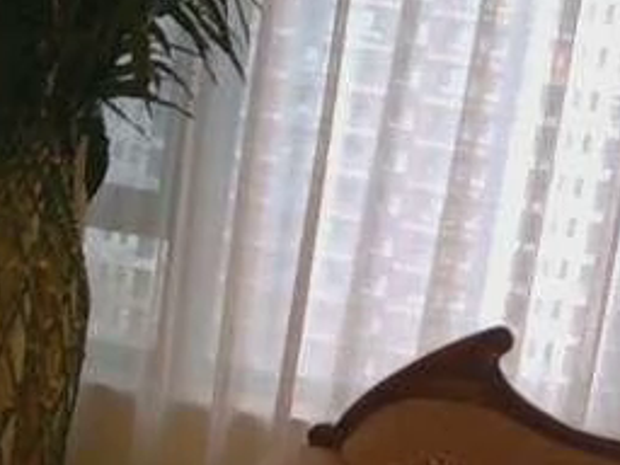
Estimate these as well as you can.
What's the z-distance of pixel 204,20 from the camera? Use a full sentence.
The z-distance from the camera to pixel 204,20 is 218 cm.
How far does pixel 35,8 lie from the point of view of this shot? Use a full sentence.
The image puts pixel 35,8 at a depth of 181 cm.
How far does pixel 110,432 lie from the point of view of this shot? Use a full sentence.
Along the camera's viewing axis, pixel 110,432 is 271 cm out.
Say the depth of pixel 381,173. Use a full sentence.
Seen from the camera, pixel 381,173 lies at a depth of 252 cm.
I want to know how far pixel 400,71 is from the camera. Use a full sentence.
Pixel 400,71 sits 251 cm from the camera.
